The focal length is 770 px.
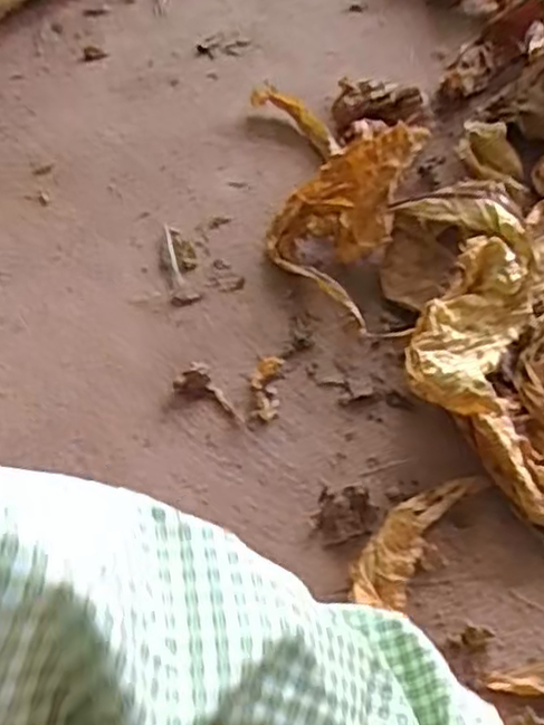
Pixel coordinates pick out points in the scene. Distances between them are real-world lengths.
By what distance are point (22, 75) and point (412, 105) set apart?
0.436m

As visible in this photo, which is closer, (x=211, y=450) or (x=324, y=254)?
(x=211, y=450)

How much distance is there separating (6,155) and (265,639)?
71.4cm

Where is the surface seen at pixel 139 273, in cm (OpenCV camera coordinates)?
(-11.9, -7.9, 70.1)

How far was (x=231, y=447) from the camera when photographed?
593 millimetres

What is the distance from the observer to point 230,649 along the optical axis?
0.236 meters

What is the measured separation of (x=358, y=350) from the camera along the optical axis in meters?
0.627

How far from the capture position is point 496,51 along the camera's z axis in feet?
2.733

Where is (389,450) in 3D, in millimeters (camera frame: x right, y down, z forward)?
(89, 67, 574)

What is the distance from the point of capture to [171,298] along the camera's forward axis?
26.91 inches

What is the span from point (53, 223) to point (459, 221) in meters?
0.383

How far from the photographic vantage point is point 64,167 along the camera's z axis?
0.798 m

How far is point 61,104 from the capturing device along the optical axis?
0.856 m

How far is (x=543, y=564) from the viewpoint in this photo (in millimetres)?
512

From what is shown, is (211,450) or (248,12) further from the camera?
(248,12)

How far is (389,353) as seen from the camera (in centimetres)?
62.8

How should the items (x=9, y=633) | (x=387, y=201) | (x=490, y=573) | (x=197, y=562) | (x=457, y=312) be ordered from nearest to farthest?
(x=9, y=633) → (x=197, y=562) → (x=490, y=573) → (x=457, y=312) → (x=387, y=201)

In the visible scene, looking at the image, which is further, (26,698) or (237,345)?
(237,345)

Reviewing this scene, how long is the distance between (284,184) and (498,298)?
248mm

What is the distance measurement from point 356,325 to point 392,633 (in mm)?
323

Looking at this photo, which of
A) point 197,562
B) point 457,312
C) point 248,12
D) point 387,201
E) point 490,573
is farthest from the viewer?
point 248,12

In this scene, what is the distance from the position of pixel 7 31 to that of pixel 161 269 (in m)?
0.431

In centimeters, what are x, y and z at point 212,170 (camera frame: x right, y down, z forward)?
(-5.7, -18.7, 77.3)
